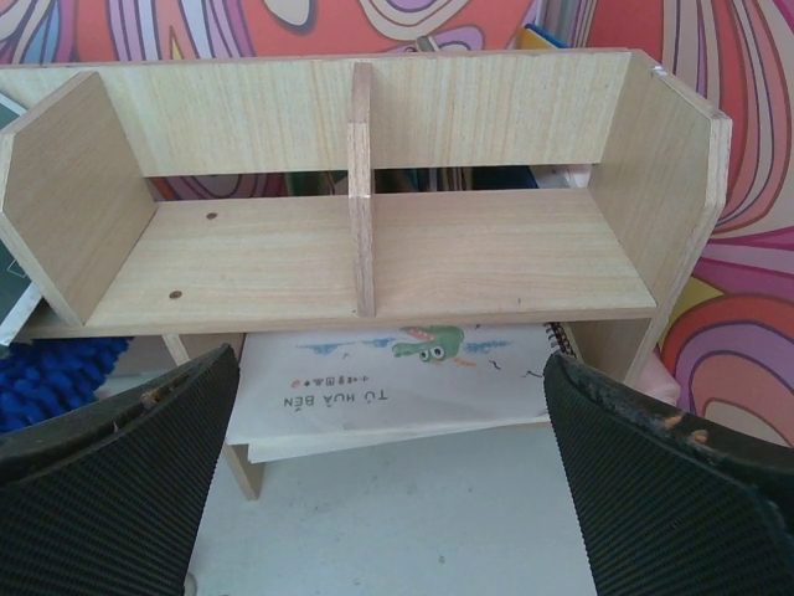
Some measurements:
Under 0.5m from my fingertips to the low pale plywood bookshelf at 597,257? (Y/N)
Y.
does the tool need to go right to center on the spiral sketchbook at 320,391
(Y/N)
N.
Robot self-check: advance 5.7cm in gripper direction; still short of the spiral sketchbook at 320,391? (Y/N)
Y.
